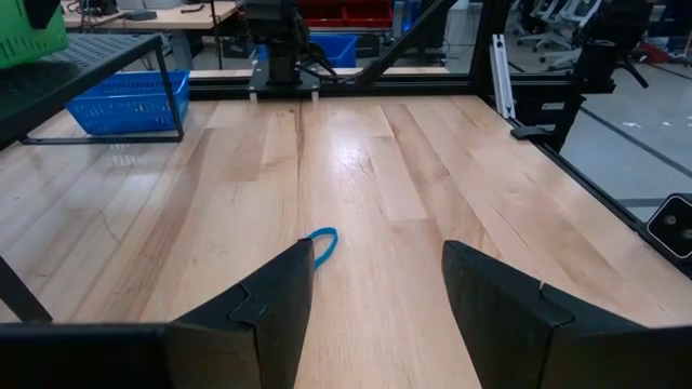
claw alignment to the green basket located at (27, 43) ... 26.9cm to the left / 7.7cm up
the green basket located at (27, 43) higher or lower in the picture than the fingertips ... higher
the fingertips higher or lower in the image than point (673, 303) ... higher
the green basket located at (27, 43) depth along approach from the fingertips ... 20.7cm
